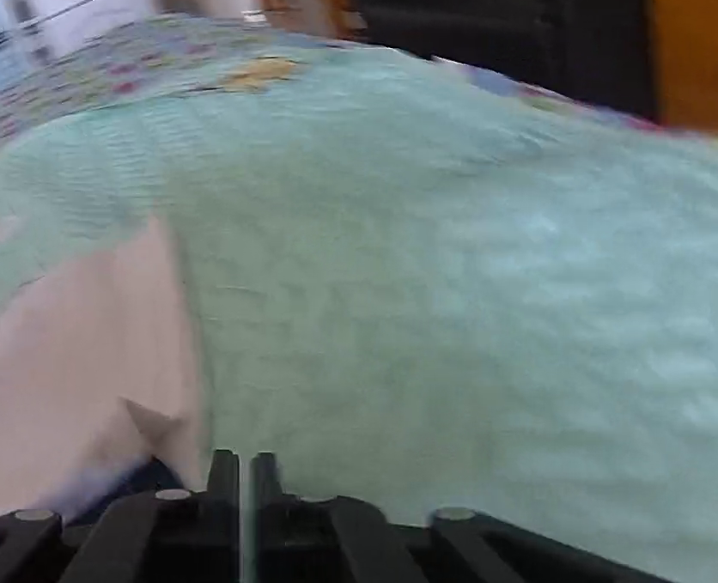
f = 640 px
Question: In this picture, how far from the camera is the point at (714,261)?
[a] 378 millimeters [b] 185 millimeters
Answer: b

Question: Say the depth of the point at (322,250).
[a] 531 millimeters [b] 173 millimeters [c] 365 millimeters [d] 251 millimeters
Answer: d

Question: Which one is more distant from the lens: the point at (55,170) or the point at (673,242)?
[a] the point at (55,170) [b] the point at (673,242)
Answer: a

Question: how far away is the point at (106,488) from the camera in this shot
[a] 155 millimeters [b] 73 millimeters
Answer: a

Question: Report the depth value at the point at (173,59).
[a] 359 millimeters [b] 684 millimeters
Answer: b

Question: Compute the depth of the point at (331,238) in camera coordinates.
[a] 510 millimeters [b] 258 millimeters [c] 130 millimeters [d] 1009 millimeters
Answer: b

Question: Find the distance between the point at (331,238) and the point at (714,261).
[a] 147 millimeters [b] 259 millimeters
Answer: a

